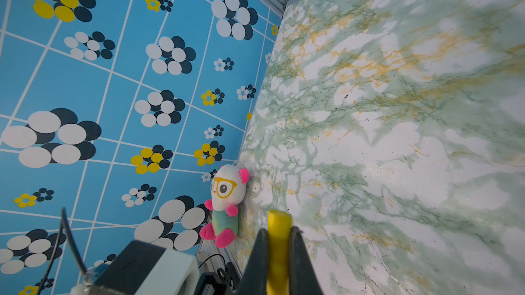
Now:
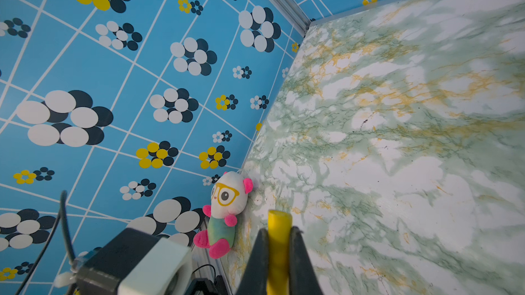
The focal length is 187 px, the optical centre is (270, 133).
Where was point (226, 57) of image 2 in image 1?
[205, 51]
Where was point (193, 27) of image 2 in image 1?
[166, 26]
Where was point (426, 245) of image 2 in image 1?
[408, 205]
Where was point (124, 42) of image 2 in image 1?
[97, 52]
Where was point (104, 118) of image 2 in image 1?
[92, 132]
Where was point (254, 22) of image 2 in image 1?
[228, 10]
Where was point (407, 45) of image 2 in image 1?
[379, 13]
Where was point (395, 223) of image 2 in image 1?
[380, 190]
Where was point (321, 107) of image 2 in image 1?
[305, 88]
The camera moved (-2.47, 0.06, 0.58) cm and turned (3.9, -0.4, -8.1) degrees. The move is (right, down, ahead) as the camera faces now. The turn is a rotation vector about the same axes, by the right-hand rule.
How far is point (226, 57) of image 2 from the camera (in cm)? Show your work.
In image 1: (205, 51)
Lens distortion: small, but non-square pixels can throw off triangulation
Depth ≈ 55.0 cm
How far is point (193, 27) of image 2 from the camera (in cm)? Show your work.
In image 1: (166, 26)
Lens distortion: small, but non-square pixels can throw off triangulation
Depth ≈ 49.0 cm
